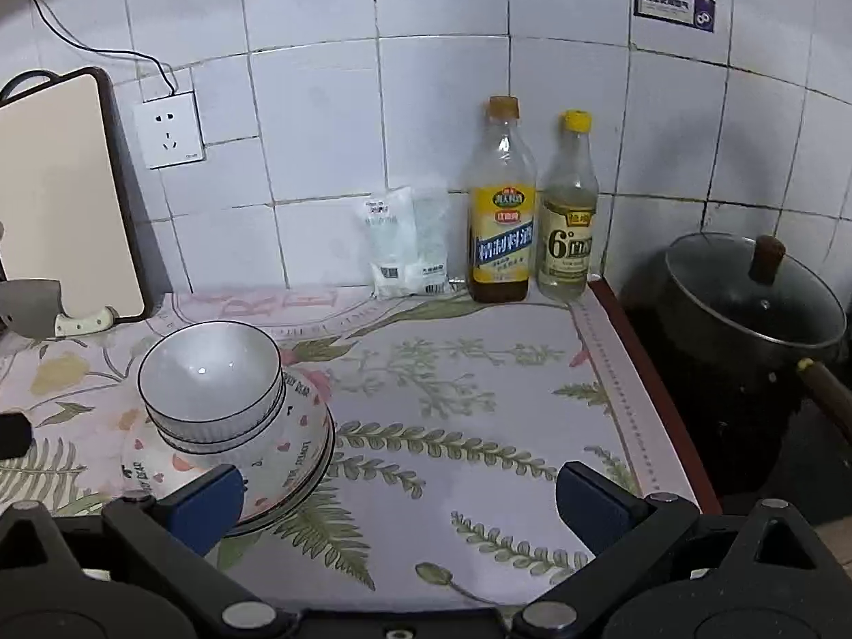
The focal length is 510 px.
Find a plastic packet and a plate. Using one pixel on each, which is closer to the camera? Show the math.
Plastic packet: at (404, 221), depth ≈ 61.2 cm
Plate: at (279, 461), depth ≈ 43.6 cm
Depths: 43.6 < 61.2
Closer: plate
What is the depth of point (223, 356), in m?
0.429
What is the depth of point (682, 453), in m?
0.438
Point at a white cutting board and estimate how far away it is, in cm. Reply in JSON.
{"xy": [40, 153], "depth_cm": 52.8}
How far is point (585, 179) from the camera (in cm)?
55.4
